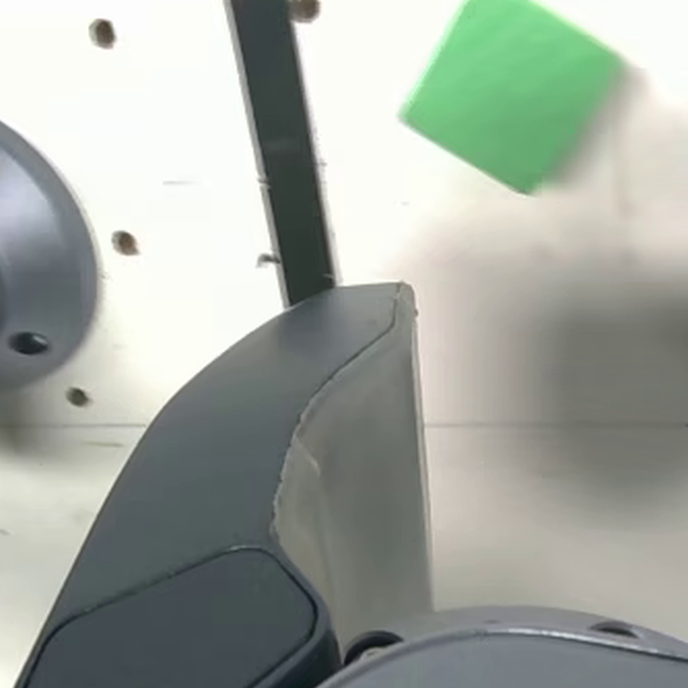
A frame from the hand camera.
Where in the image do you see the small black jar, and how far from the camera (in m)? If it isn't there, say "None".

None

